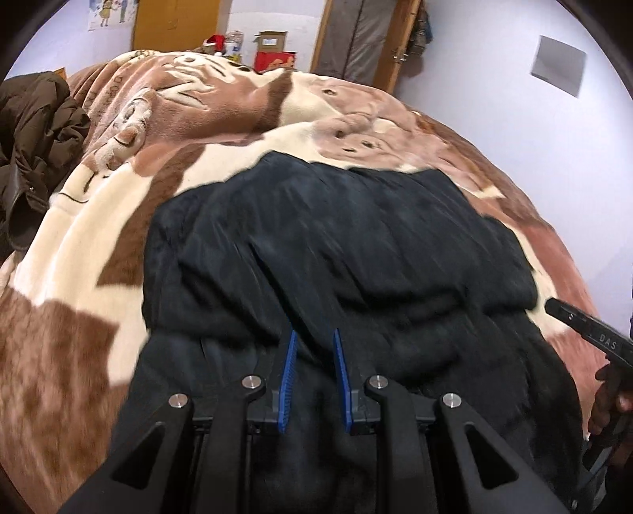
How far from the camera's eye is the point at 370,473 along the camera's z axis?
0.118m

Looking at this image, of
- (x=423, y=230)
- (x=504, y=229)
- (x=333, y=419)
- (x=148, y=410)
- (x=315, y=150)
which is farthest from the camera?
(x=315, y=150)

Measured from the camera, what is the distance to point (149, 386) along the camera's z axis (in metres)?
0.124

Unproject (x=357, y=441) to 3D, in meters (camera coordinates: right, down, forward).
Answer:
(0.030, 0.115, 0.135)

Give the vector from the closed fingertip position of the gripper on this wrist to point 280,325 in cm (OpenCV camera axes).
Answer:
(-2.3, 0.4, 4.2)

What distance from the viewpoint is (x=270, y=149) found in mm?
408

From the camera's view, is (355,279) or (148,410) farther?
(355,279)

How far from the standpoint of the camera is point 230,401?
0.208 feet

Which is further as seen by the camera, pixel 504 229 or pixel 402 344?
pixel 504 229

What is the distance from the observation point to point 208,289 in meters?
0.171

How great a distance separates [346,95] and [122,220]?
2.083 feet

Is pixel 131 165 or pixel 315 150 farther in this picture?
pixel 315 150

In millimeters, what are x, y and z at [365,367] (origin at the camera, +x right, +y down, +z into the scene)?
(20, 35, 84)

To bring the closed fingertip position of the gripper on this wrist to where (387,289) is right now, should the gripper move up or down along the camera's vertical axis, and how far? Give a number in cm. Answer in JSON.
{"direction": "up", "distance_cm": 2.2}

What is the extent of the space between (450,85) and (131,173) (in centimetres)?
224.6

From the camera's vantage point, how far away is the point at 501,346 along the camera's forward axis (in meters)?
0.198

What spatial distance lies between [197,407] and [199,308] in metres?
0.123

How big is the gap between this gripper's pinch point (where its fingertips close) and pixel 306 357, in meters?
0.047

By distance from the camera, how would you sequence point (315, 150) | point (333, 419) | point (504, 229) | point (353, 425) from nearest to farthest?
point (353, 425) → point (333, 419) → point (504, 229) → point (315, 150)

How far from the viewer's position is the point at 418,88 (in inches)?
67.99

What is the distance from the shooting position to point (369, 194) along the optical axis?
0.222 m

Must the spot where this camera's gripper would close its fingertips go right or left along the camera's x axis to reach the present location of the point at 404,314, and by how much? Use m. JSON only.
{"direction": "right", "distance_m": 0.068}

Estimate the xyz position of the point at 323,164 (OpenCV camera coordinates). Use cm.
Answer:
(1.2, -12.3, 26.1)

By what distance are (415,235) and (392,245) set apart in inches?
0.96

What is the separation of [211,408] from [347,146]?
1.893ft

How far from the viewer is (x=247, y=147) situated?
403 mm

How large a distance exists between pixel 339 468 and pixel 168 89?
2.183ft
